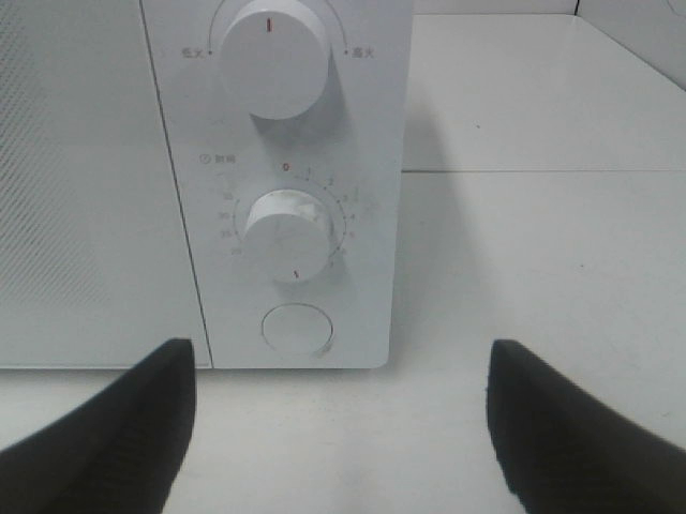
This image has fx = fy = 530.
If a robot cleared objects in order of distance from the camera, nearest first, would the round button near column 296, row 327 be cleared before the dial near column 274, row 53?
no
Suppose the round button near column 296, row 327 and the dial were shifted, keeping their distances from the camera, so it looked straight through both. Which would be in front, the round button near column 296, row 327 or the dial?
the dial
